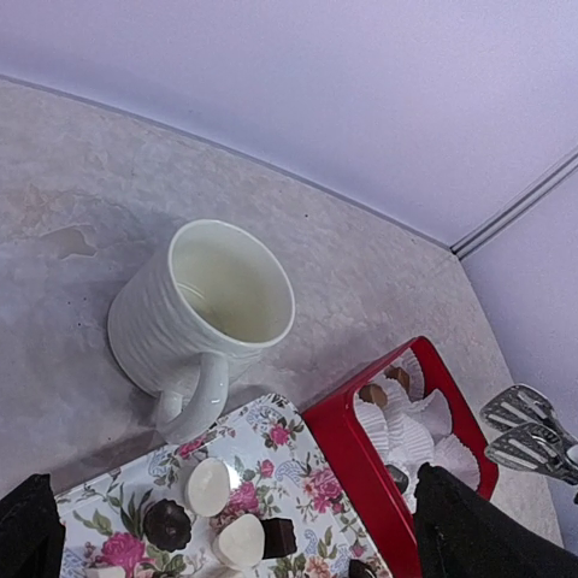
check: width of the white mug < 4cm? Answer yes or no.
no
Length of the white mug?
It comes to about 12.1cm.
Any idea how far the white mug at (177, 354) is from the floral tray at (282, 478)?
About 13.3cm.
Measure how far the dark sweet at (166, 523) and the red box at (352, 456) are from each other.
The distance is about 14.6cm.
In this picture, how far from the camera is the dark sweet at (166, 523)?
It's 20.6cm away.
